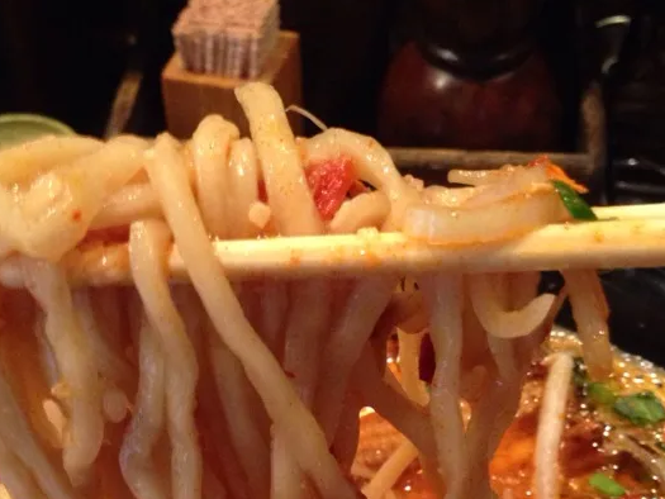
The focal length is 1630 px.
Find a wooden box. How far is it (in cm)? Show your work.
Pixel: (223, 89)
Endpoints: (165, 108), (300, 66)
Size in pixels = √((300 − 165)² + (108 − 66)²) = 141 px
True size ≈ 6.5 cm
Depth = focal length × true size / size in pixels = 1630 × 6.5 / 141 = 75.1 cm
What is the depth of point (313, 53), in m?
0.796
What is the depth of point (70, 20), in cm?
79.7
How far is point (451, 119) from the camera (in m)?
0.737
